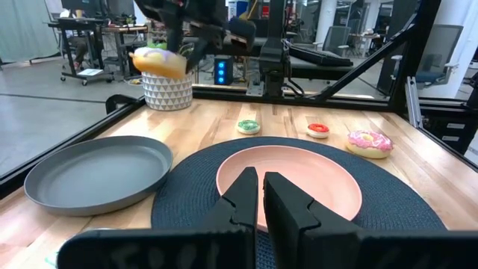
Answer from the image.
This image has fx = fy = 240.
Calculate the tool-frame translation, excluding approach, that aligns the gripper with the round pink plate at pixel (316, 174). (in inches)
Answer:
It's 4.3in right and 5.3in down.
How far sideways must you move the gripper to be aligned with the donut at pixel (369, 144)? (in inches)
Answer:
Best guess: 9.6in right.
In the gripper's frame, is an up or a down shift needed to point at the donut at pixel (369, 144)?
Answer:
You'd move down.
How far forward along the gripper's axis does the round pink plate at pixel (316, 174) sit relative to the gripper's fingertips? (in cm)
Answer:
About 25.0cm along the axis.
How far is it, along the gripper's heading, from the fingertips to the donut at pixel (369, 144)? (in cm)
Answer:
35.0cm in the pointing direction.
